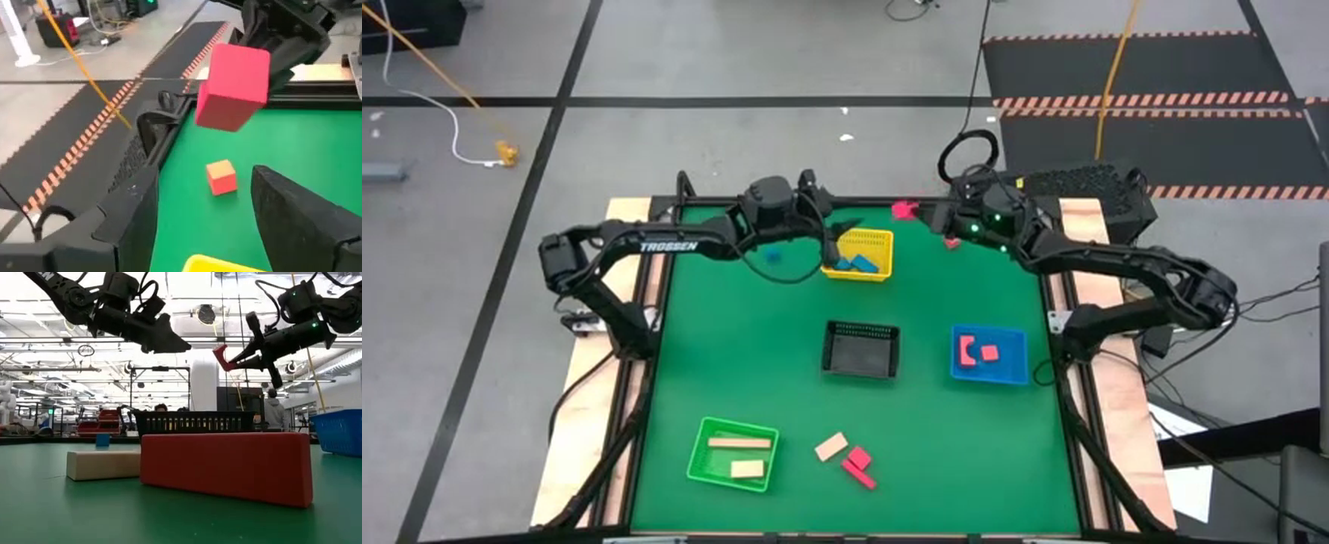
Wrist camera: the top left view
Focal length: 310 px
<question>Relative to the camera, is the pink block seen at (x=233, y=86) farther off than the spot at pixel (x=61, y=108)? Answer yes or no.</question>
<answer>no</answer>
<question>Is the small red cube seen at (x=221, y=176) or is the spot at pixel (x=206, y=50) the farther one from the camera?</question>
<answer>the spot at pixel (x=206, y=50)</answer>
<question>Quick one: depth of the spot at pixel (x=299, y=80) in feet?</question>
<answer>1.9 ft</answer>
